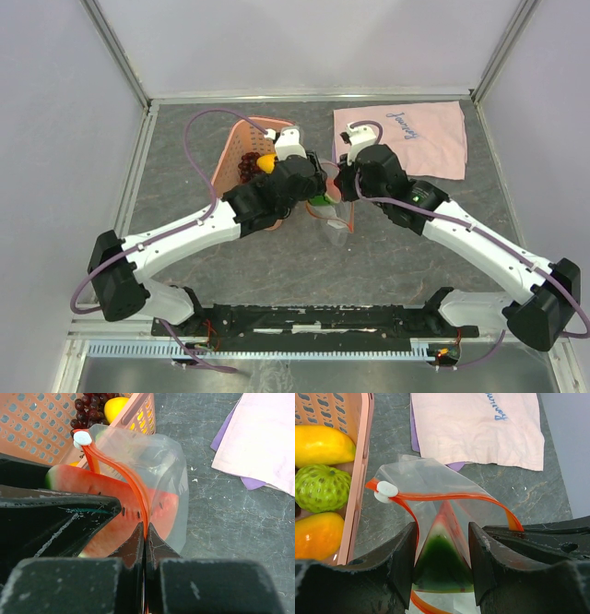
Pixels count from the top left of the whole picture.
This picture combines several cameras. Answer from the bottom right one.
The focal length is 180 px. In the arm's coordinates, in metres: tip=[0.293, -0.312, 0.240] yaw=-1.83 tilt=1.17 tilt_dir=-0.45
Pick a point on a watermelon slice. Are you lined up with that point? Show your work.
Watermelon slice: pixel (443, 571)
Where the gripper would land, going straight down: (442, 526)
Error right in the picture ≈ -0.003 m
Error up in the picture ≈ -0.034 m
Picture right, in the arm's axes = (cos(yaw), sin(yaw)) = (cos(-1.83), sin(-1.83)) = (-0.256, -0.967)
Picture up, in the arm's axes = (-sin(yaw), cos(yaw)) = (0.967, -0.256)
Move = error right * picture right + error up * picture up = -0.003 * (-0.256, -0.967) + (-0.034) * (0.967, -0.256) = (-0.032, 0.012) m
Target = tip + move = (0.293, -0.312) + (-0.032, 0.012) = (0.261, -0.300) m
Distance to move = sqrt((-0.032)^2 + 0.012^2) = 0.034 m
Lined up (within 0.02 m)? 0.034 >= 0.02, so no
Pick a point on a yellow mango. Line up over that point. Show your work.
Yellow mango: pixel (320, 443)
Where the gripper would land, going straight down: (442, 526)
Error right in the picture ≈ -0.131 m
Error up in the picture ≈ 0.135 m
Picture right, in the arm's axes = (cos(yaw), sin(yaw)) = (cos(-1.83), sin(-1.83)) = (-0.256, -0.967)
Picture up, in the arm's axes = (-sin(yaw), cos(yaw)) = (0.967, -0.256)
Move = error right * picture right + error up * picture up = -0.131 * (-0.256, -0.967) + 0.135 * (0.967, -0.256) = (0.164, 0.092) m
Target = tip + move = (0.293, -0.312) + (0.164, 0.092) = (0.457, -0.220) m
Distance to move = sqrt(0.164^2 + 0.092^2) = 0.188 m
Lined up already (within 0.02 m)? 0.188 >= 0.02, so no
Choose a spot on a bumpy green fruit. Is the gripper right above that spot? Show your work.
Bumpy green fruit: pixel (320, 487)
Where the gripper would land, going straight down: (442, 526)
Error right in the picture ≈ -0.119 m
Error up in the picture ≈ 0.064 m
Picture right, in the arm's axes = (cos(yaw), sin(yaw)) = (cos(-1.83), sin(-1.83)) = (-0.256, -0.967)
Picture up, in the arm's axes = (-sin(yaw), cos(yaw)) = (0.967, -0.256)
Move = error right * picture right + error up * picture up = -0.119 * (-0.256, -0.967) + 0.064 * (0.967, -0.256) = (0.092, 0.099) m
Target = tip + move = (0.293, -0.312) + (0.092, 0.099) = (0.385, -0.213) m
Distance to move = sqrt(0.092^2 + 0.099^2) = 0.135 m
Lined up (within 0.02 m)? 0.135 >= 0.02, so no
